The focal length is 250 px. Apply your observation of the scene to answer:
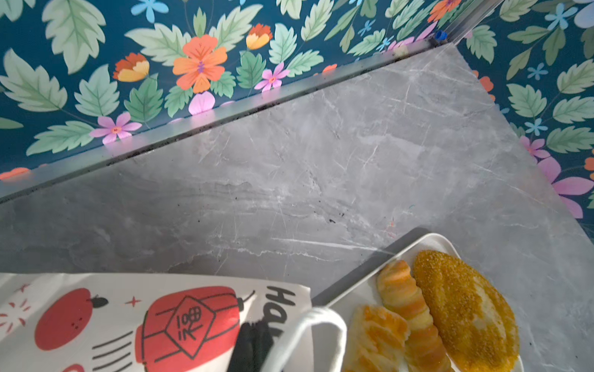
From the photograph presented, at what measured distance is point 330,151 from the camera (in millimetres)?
421

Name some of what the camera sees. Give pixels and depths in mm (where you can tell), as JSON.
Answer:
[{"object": "tray", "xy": [421, 241], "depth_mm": 420}, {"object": "cord handle", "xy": [322, 315]}]

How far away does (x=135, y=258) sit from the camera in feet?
0.915

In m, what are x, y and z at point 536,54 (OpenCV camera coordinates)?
(0.449, -0.233, 0.574)

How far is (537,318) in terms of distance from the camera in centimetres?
46.0

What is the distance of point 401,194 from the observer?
1.456ft

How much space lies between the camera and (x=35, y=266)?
0.240 meters

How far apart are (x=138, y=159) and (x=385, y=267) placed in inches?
14.45

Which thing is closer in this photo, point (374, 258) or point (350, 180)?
point (374, 258)

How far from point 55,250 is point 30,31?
21.3 cm

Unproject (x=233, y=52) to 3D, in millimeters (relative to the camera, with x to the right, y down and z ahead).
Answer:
(-84, -160, 320)

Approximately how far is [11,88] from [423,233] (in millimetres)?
538

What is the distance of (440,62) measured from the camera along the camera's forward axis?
58.0cm

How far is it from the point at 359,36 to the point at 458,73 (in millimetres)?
256

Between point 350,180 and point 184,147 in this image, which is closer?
point 184,147

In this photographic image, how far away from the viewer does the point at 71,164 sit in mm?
289

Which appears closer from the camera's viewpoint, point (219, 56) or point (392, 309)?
point (219, 56)

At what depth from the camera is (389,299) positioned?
356 mm
